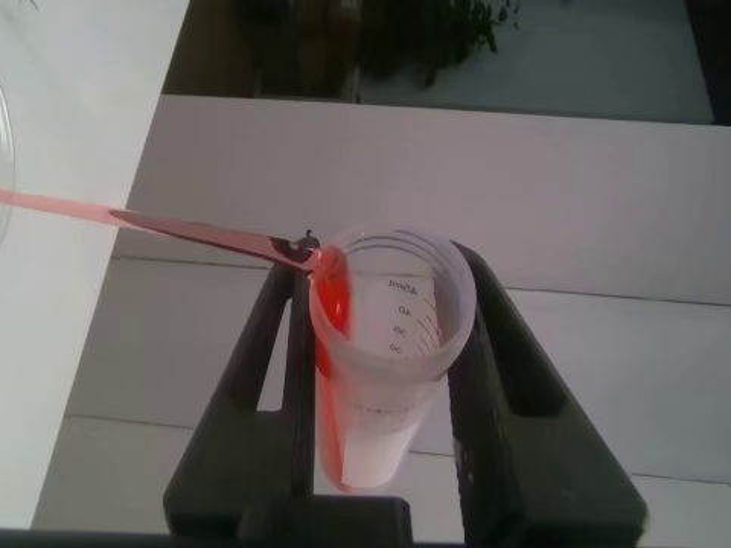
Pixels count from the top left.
is the point at [188, 44] nearer to camera compared to the point at [655, 108]
(a) No (b) Yes
Answer: (b) Yes
Verify: the point at [616, 61] has smaller depth from the camera than the point at [171, 352].
(a) Yes (b) No
Answer: (b) No
Less than 2 m between the lens and the point at [660, 270]?
(a) No (b) Yes
Answer: (b) Yes
